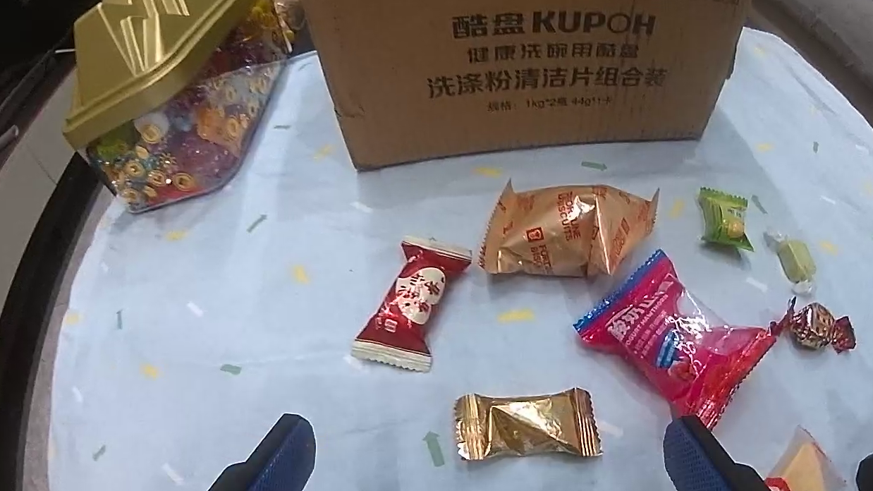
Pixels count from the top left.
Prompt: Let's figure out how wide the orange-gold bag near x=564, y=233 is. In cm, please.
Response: 4.2 cm.

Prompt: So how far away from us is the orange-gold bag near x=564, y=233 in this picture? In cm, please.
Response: 18.3 cm.

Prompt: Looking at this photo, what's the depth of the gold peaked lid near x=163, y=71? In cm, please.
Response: 17.1 cm.

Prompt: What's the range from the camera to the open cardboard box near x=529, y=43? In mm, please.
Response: 187 mm.

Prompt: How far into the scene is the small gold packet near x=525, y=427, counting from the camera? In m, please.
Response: 0.163 m.

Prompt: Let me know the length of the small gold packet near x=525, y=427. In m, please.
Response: 0.057 m.

